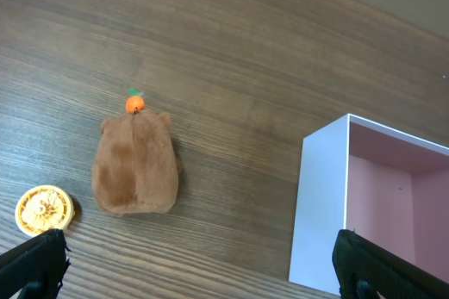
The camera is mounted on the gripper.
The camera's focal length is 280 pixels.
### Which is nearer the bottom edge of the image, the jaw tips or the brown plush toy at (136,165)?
The jaw tips are nearer the bottom of the image than the brown plush toy at (136,165).

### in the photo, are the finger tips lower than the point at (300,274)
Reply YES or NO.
NO.

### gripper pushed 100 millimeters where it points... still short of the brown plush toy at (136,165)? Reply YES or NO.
YES

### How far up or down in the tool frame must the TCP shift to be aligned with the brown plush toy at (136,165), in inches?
The up/down move of the end effector in its own frame that lines it up with the brown plush toy at (136,165) is 2.2 inches down.

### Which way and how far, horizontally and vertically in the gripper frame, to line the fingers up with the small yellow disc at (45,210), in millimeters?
To line the gripper up with the small yellow disc at (45,210) in its own frame, it should move 154 millimeters to the left and 107 millimeters down.

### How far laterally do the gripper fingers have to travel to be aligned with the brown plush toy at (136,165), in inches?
Roughly 2.3 inches to the left for the brown plush toy at (136,165).

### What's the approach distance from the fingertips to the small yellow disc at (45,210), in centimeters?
Approx. 14.6 centimeters.

